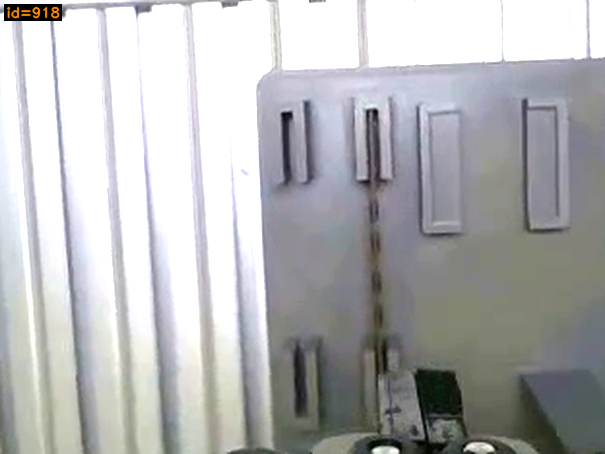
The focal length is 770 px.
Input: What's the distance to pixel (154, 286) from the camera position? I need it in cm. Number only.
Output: 36.8
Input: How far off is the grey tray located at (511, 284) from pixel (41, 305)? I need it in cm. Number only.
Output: 22.0
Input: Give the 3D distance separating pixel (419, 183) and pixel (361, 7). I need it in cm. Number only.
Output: 8.5
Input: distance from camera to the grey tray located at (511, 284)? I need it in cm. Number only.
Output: 34.6
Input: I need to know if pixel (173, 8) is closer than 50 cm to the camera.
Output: Yep
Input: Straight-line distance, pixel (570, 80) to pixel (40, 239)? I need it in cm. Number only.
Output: 25.5
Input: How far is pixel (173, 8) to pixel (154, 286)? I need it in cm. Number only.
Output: 12.9
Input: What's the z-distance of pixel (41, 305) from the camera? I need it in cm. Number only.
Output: 37.3
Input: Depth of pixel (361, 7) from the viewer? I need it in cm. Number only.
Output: 34.4
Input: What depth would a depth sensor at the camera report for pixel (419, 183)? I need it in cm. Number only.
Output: 34.0
